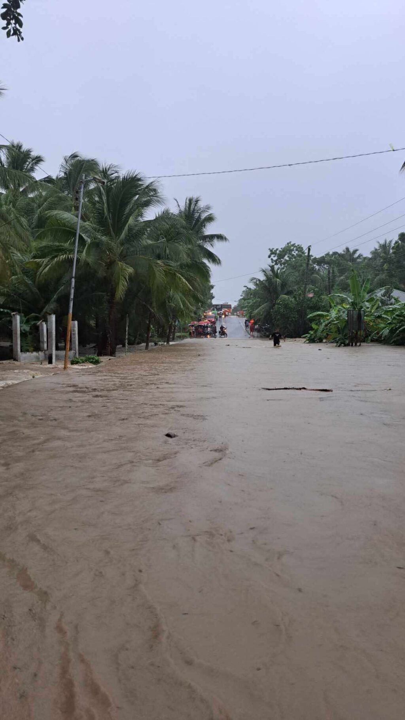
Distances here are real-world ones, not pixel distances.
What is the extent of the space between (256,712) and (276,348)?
25.8 meters

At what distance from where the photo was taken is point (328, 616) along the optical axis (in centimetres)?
210

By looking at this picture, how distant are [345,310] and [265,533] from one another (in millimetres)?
27484

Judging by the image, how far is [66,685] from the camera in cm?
175

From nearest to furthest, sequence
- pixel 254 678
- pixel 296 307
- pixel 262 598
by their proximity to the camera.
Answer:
pixel 254 678 < pixel 262 598 < pixel 296 307

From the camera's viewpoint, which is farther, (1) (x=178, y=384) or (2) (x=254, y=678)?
(1) (x=178, y=384)

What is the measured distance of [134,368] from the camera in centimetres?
1488

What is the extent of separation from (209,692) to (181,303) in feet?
86.8

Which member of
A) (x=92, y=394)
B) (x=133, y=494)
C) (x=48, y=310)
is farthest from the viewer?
(x=48, y=310)

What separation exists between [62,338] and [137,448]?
21704 millimetres

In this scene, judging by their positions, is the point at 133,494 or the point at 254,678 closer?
the point at 254,678

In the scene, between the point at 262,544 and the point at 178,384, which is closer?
the point at 262,544

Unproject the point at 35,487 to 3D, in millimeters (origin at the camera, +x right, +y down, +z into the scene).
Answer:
(-1190, 909, 3732)

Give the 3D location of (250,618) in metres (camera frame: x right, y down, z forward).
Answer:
(0.19, 1.04, 2.10)

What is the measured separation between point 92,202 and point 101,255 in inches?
109

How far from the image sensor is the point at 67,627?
6.75 feet

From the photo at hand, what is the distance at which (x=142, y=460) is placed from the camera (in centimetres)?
442

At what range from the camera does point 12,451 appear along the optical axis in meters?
4.75

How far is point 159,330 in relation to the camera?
122 ft

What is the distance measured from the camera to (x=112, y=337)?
842 inches

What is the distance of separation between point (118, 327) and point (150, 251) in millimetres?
6581

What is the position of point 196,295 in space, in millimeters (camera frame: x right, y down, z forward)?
(-305, -3446, 27781)

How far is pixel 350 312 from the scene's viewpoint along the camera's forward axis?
24.9 meters
